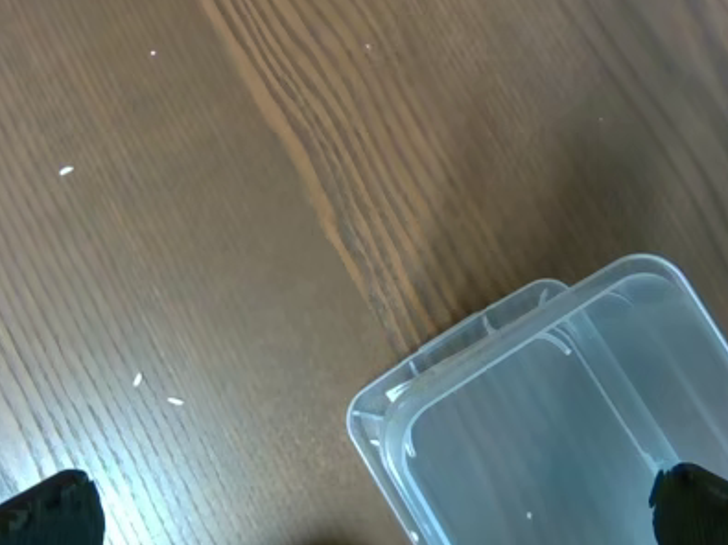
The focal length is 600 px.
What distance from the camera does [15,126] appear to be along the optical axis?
0.314 metres

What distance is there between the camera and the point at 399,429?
0.306 m

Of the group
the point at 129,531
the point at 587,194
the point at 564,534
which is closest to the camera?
the point at 129,531

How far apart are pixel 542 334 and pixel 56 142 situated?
0.276 m

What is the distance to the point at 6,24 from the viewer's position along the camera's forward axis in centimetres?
32.3

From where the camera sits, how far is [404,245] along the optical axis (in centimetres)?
32.8

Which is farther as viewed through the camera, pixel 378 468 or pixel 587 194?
pixel 587 194

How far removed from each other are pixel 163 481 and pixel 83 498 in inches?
8.65

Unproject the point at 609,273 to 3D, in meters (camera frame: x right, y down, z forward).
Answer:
(0.094, 0.000, 0.229)

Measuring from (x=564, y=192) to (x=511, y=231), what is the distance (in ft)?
0.136

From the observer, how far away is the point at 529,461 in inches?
12.27

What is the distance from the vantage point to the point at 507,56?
35.7cm

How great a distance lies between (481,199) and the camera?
0.338 m

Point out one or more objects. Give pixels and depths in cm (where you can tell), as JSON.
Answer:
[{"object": "wooden bench", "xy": [56, 175], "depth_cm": 31.2}, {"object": "clear rectangular plastic tub", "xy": [397, 407]}]

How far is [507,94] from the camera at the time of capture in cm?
35.2

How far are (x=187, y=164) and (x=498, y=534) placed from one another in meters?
0.254

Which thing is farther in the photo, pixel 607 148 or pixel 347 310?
pixel 607 148

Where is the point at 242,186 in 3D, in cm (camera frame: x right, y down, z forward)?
(-6.5, -4.6, 32.3)
